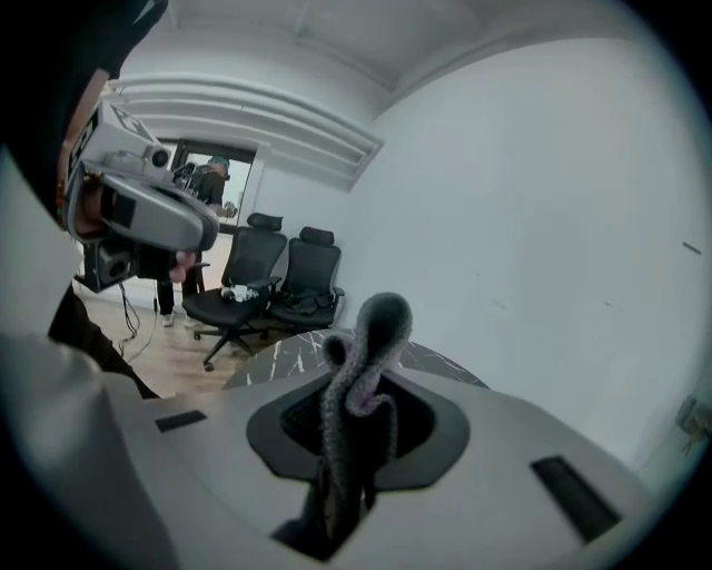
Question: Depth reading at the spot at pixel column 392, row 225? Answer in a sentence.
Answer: The spot at pixel column 392, row 225 lies at roughly 3.7ft from the camera.

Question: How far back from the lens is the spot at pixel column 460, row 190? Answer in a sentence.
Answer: From the viewpoint of this photo, the spot at pixel column 460, row 190 is 2.3ft away.

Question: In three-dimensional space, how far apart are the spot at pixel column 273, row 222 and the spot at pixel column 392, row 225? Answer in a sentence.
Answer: The actual distance between the spot at pixel column 273, row 222 and the spot at pixel column 392, row 225 is close to 3.4ft.

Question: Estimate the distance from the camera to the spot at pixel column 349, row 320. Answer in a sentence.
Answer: The camera is separated from the spot at pixel column 349, row 320 by 4.7ft.

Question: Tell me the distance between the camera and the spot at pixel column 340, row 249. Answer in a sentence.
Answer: The z-distance from the camera to the spot at pixel column 340, row 249 is 5.7ft.

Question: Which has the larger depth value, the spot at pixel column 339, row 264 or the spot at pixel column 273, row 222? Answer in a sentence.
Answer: Of the spot at pixel column 339, row 264 and the spot at pixel column 273, row 222, the camera is farther from the spot at pixel column 339, row 264.

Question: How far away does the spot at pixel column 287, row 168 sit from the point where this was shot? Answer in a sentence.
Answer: Relative to the camera, the spot at pixel column 287, row 168 sits at a depth of 4.7ft.

